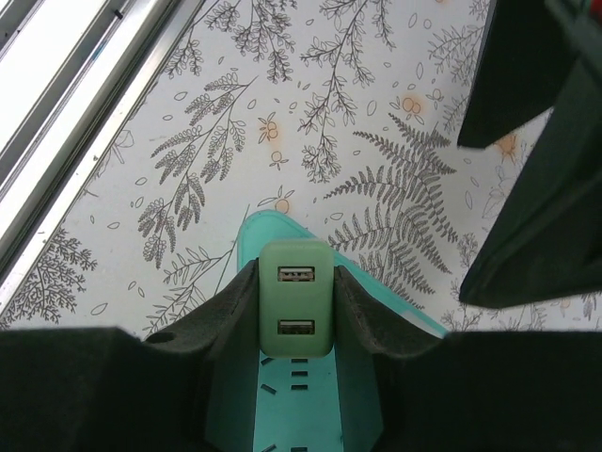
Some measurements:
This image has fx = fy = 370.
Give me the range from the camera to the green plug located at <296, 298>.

4.9 in.

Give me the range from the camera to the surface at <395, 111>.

9.1 in.

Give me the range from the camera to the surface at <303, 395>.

6.7 in.

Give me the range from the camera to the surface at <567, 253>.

3.7 in.

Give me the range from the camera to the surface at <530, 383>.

1.2 in.

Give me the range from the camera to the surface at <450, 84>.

9.7 in.

